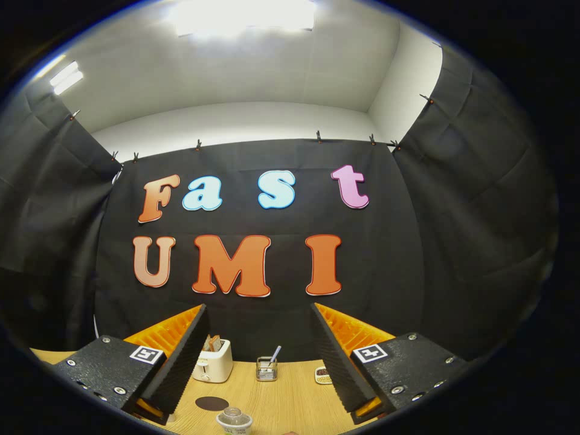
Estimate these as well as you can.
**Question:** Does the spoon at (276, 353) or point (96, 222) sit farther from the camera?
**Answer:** I'd go with point (96, 222).

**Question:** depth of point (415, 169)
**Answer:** Close to 0.995 m.

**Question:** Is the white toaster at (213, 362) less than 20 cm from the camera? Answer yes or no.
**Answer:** no

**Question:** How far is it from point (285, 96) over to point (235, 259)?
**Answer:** Just about 2.351 m.

